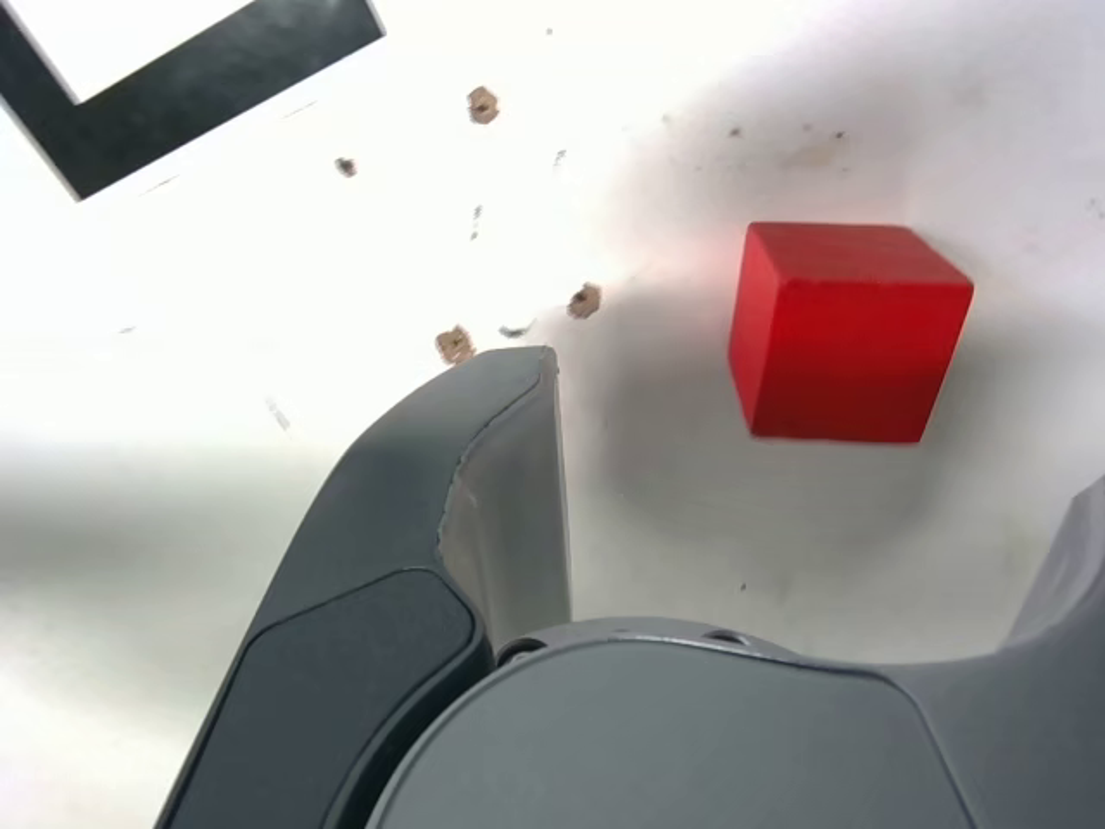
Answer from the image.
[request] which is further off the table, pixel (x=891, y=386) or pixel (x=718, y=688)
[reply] pixel (x=718, y=688)
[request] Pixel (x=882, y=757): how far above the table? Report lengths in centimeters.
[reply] around 14.1 cm
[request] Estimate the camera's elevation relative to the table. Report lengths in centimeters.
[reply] around 17.3 cm
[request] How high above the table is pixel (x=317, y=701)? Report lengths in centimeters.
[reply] around 13.5 cm
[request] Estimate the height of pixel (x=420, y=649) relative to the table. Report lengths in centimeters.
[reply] around 12.9 cm
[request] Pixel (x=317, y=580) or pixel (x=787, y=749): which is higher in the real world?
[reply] pixel (x=787, y=749)
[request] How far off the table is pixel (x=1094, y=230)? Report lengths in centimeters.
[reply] around 0.0 cm
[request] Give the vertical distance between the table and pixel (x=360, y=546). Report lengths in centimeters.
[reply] around 11.5 cm
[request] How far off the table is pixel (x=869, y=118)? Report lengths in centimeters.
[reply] around 0.0 cm
